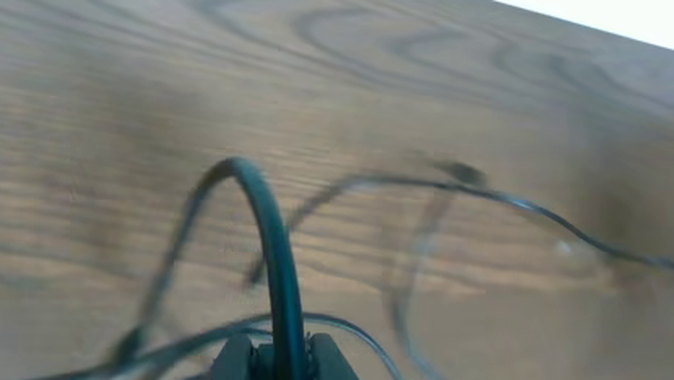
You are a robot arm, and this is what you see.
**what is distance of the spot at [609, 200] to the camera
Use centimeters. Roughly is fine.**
around 60 cm

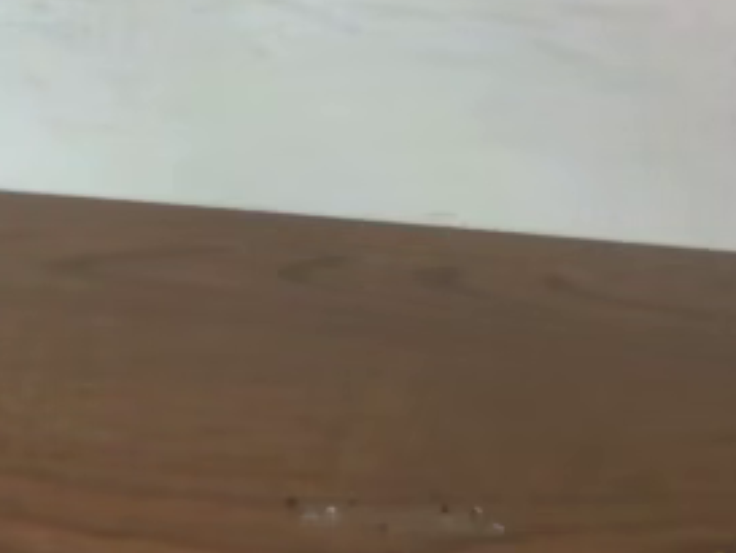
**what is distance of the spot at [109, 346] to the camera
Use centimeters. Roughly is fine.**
around 44 cm

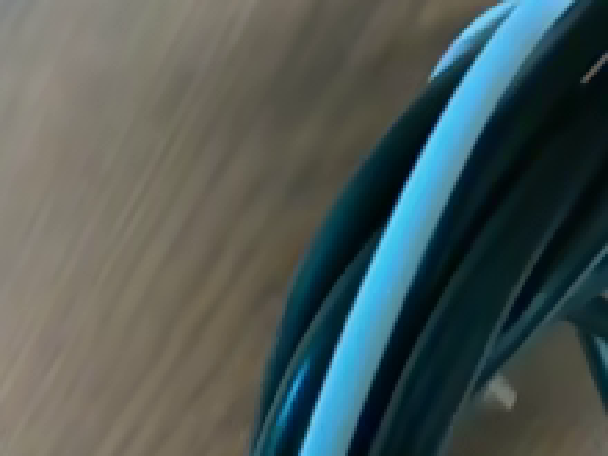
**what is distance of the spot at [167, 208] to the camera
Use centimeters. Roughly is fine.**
around 33 cm

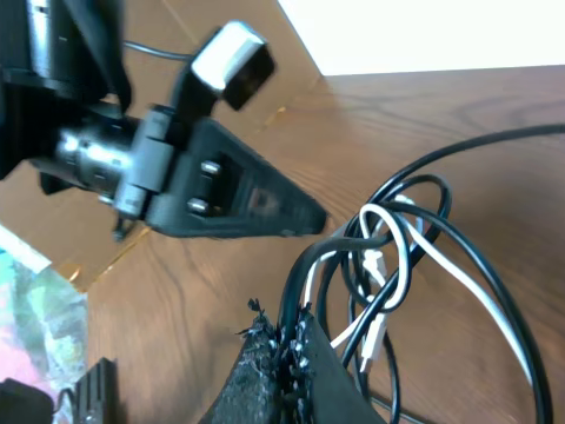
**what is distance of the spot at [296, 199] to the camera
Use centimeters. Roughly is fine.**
around 21 cm

